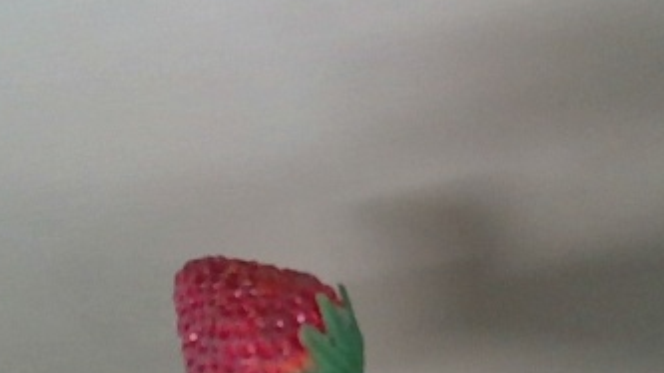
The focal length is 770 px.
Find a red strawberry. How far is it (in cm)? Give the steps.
Position in the image: (274, 346)
Edges: (184, 354), (361, 354)
Size in the image = 361 − 184 = 177 px
Physical size ≈ 3.4 cm
Distance = focal length × physical size / size in the image = 770 × 3.4 / 177 = 14.8 cm
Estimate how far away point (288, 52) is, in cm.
22.4
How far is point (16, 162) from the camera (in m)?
0.252
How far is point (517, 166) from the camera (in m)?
0.217
